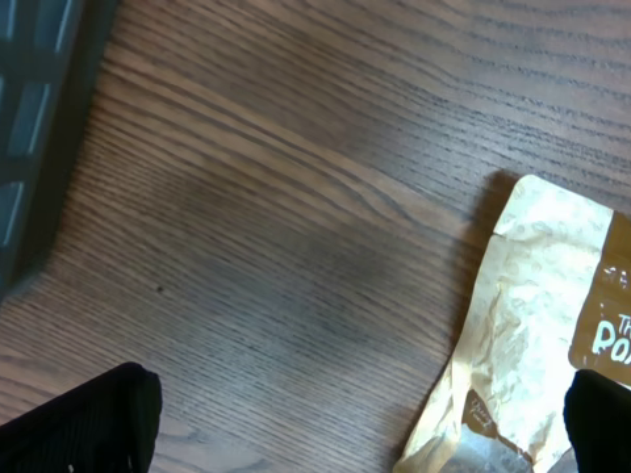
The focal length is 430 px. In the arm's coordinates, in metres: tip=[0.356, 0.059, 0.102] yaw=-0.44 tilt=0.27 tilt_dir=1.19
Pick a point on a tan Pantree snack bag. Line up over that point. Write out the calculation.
Tan Pantree snack bag: at (602, 300)
Going straight down, the gripper lands at: (360, 264)
Error right in the picture: about 0.098 m
Error up in the picture: about -0.005 m
Picture right, in the arm's axes = (cos(yaw), sin(yaw)) = (cos(-0.44), sin(-0.44)) = (0.905, -0.426)
Picture up, in the arm's axes = (-sin(yaw), cos(yaw)) = (0.426, 0.905)
Move = error right * picture right + error up * picture up = 0.098 * (0.905, -0.426) + (-0.005) * (0.426, 0.905) = (0.087, -0.046) m
New position = tip + move = (0.356, 0.059) + (0.087, -0.046) = (0.443, 0.013) m
Length of the move = sqrt(0.087^2 + (-0.046)^2) = 0.098 m
Lined up to begin with (within 0.02 m)? 0.098 >= 0.02, so no
